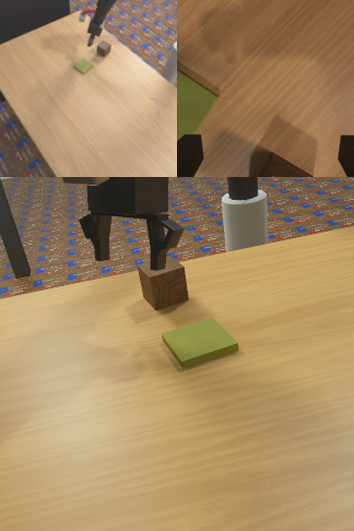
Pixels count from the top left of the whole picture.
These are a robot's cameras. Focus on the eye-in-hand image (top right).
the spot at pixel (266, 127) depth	19 centimetres
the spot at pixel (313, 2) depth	19 centimetres
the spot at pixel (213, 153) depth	19 centimetres
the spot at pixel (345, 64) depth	19 centimetres
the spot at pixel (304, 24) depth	19 centimetres
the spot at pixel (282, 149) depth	19 centimetres
